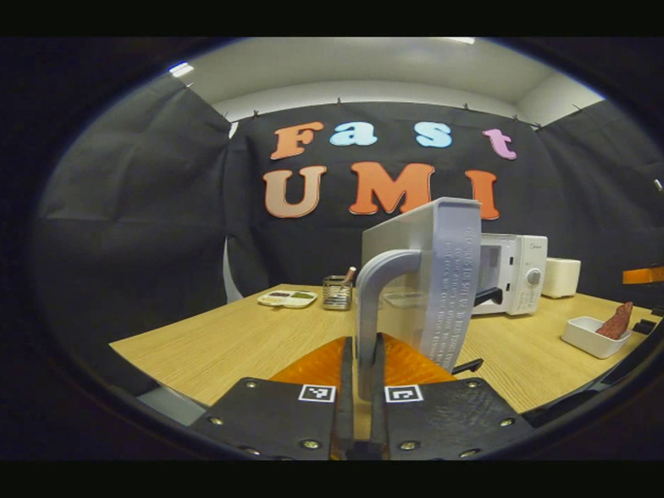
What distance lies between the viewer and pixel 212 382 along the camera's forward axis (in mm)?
208

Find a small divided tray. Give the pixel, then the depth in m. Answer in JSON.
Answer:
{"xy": [287, 297], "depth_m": 0.677}

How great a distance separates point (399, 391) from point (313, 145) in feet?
4.066

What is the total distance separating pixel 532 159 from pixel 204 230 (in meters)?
1.897

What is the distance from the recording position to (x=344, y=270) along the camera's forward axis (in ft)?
3.287

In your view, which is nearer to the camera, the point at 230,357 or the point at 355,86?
the point at 230,357

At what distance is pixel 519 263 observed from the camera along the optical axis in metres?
0.348

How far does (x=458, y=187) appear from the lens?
874 millimetres

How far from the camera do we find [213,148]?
1.098 metres

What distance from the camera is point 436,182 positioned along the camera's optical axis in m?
0.897

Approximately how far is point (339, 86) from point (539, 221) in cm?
183.4

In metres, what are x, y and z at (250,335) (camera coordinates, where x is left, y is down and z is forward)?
(0.168, 0.193, 0.389)

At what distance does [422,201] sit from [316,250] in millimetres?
544

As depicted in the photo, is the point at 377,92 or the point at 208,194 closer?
the point at 208,194

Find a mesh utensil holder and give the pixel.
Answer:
[337, 292]

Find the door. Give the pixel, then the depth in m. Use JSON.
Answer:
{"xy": [449, 277], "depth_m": 0.109}

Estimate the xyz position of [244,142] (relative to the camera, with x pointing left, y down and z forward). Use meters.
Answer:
(0.597, -0.790, 1.228)

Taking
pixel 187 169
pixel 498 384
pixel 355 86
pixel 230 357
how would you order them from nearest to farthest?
1. pixel 498 384
2. pixel 230 357
3. pixel 187 169
4. pixel 355 86

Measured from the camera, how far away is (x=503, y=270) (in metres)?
0.378

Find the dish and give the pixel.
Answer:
[588,338]

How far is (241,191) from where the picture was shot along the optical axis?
3.795ft
